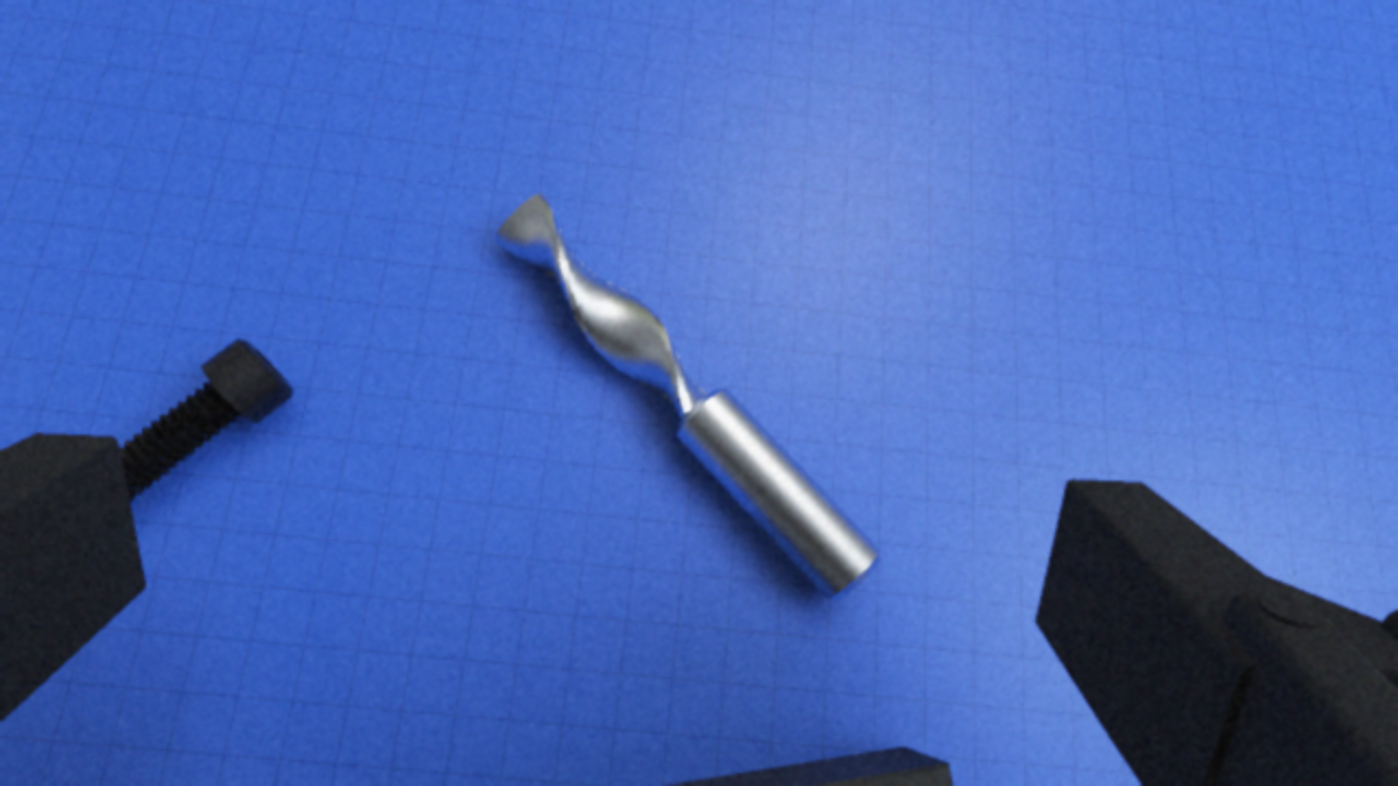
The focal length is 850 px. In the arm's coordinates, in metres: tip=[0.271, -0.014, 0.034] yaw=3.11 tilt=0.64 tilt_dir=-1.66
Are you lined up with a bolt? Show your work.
Bolt: pixel (206, 413)
Going straight down, the gripper lands at: (606, 564)
Error right in the image ≈ -0.064 m
Error up in the image ≈ 0.020 m
Image right, in the arm's axes = (cos(yaw), sin(yaw)) = (cos(3.11), sin(3.11)) = (-1.000, 0.032)
Image up, in the arm's axes = (-sin(yaw), cos(yaw)) = (-0.032, -1.000)
Move = error right * image right + error up * image up = -0.064 * (-1.000, 0.032) + 0.020 * (-0.032, -1.000) = (0.063, -0.022) m
New position = tip + move = (0.271, -0.014) + (0.063, -0.022) = (0.334, -0.036) m
Distance to move = sqrt(0.063^2 + (-0.022)^2) = 0.067 m
Lined up (within 0.02 m)? 0.067 >= 0.02, so no
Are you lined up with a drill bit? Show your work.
Drill bit: pixel (704, 415)
Going straight down, the gripper lands at: (606, 564)
Error right in the image ≈ 0.014 m
Error up in the image ≈ 0.023 m
Image right, in the arm's axes = (cos(yaw), sin(yaw)) = (cos(3.11), sin(3.11)) = (-1.000, 0.032)
Image up, in the arm's axes = (-sin(yaw), cos(yaw)) = (-0.032, -1.000)
Move = error right * image right + error up * image up = 0.014 * (-1.000, 0.032) + 0.023 * (-0.032, -1.000) = (-0.015, -0.023) m
New position = tip + move = (0.271, -0.014) + (-0.015, -0.023) = (0.256, -0.037) m
Distance to move = sqrt((-0.015)^2 + (-0.023)^2) = 0.027 m
Lined up (within 0.02 m)? 0.027 >= 0.02, so no
